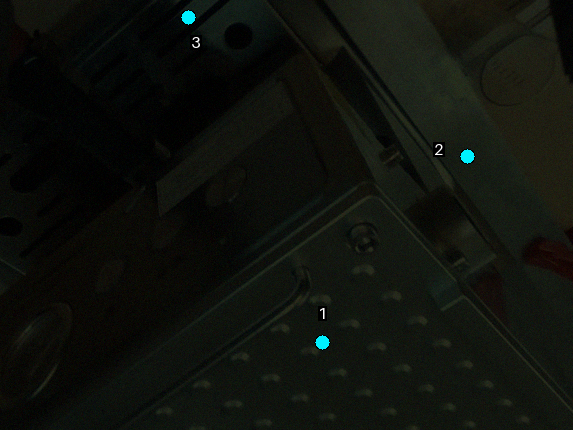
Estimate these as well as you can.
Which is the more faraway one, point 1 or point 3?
Point 3
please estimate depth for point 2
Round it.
~22 in
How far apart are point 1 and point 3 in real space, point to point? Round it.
~11 in
